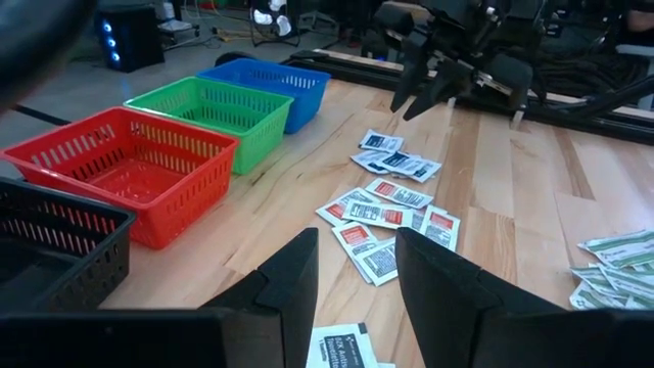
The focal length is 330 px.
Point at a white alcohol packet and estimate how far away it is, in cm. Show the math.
Location: (382, 188)
Opposite edges: (370, 184), (426, 204)
Size in pixels = √((426 − 370)² + (204 − 184)²) = 59 px
True size ≈ 6.1 cm
Depth = focal length × true size ÷ size in pixels = 330 × 6.1 ÷ 59 = 34.1 cm
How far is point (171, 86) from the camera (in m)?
0.397
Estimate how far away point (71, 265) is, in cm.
24.4
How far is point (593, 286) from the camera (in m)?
0.255
